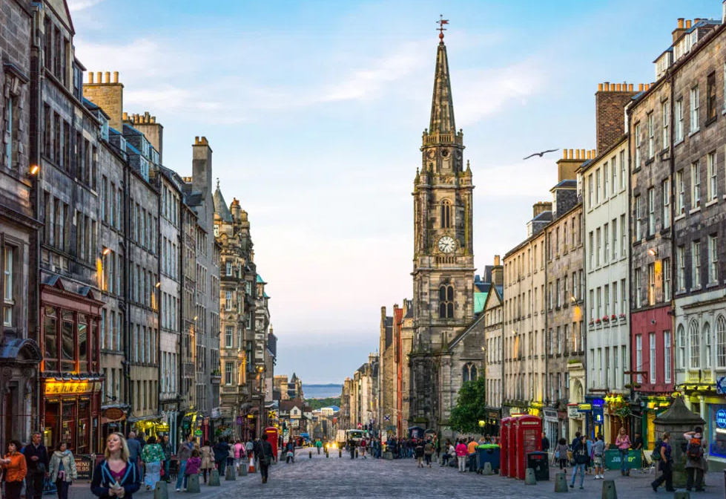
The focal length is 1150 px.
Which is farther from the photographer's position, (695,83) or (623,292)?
(623,292)

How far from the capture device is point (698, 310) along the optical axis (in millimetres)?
41406

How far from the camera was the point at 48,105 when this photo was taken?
35969 millimetres

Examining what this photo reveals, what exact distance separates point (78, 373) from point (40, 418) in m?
4.79

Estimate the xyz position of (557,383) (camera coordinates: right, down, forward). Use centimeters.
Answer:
(1142, 787, 6762)

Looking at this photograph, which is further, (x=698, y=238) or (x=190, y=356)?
(x=190, y=356)

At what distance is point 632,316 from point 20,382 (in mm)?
28652

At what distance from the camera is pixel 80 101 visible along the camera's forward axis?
138ft

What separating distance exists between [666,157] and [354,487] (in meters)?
18.4

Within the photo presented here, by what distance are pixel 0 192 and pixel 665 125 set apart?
26.4 metres

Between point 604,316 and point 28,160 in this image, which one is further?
point 604,316

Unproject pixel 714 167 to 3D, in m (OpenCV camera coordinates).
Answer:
(12.22, -2.85, 40.00)

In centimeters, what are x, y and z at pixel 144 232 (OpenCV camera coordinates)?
(-1107, -85, 5844)

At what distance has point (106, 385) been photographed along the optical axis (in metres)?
48.6

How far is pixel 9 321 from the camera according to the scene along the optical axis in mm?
31781

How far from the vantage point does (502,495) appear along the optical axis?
3238 centimetres

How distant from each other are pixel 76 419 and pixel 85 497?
30.0 ft

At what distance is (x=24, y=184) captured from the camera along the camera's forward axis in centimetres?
3334

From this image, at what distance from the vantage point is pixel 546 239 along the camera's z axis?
232ft

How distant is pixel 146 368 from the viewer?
58.0 m

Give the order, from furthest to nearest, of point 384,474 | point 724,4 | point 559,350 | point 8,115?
point 559,350 > point 384,474 > point 724,4 > point 8,115

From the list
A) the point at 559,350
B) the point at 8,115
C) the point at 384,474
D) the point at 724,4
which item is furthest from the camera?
the point at 559,350

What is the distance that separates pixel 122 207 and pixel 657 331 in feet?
79.5
